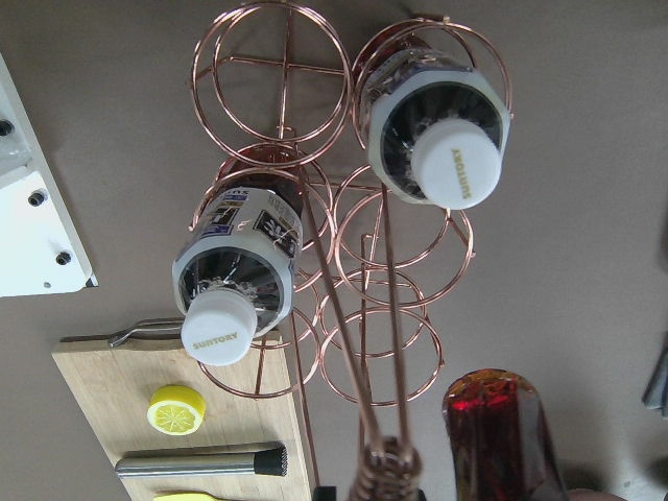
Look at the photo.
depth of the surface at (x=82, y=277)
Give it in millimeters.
about 434 millimeters

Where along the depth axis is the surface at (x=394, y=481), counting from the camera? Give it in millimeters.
about 183 millimeters

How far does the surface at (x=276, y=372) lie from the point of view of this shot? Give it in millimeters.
about 507 millimeters

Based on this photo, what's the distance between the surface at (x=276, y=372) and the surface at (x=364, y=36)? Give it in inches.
about 13.1 inches

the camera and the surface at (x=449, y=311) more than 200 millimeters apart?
yes

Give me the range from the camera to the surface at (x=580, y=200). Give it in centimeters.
about 41.8 centimeters

